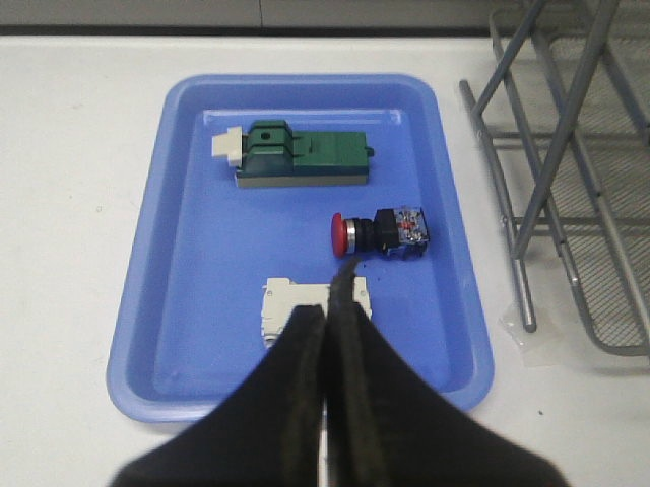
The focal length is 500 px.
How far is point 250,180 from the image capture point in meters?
0.443

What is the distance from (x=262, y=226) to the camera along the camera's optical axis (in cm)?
43.1

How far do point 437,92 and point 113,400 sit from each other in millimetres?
418

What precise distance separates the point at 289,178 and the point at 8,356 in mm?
255

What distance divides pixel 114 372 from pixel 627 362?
0.369m

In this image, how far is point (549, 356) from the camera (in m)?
0.378

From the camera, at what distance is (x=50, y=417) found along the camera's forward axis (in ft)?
1.135

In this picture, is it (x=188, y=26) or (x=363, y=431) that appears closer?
(x=363, y=431)

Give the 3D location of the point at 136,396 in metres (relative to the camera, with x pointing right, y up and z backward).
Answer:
(-0.124, -0.115, -0.328)

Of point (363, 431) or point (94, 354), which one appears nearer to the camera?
point (363, 431)

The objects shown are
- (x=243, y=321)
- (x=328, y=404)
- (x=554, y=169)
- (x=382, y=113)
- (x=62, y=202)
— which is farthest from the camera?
(x=382, y=113)

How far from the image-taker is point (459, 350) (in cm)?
36.0

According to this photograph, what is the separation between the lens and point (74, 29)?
578 mm

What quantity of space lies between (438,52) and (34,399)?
1.675ft

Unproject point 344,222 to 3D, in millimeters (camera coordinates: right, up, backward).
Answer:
(15, -1, -393)

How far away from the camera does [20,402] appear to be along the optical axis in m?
0.351

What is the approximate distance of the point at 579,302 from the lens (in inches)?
13.22

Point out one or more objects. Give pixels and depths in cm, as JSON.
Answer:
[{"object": "blue tray", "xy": [182, 253], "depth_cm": 41.6}]
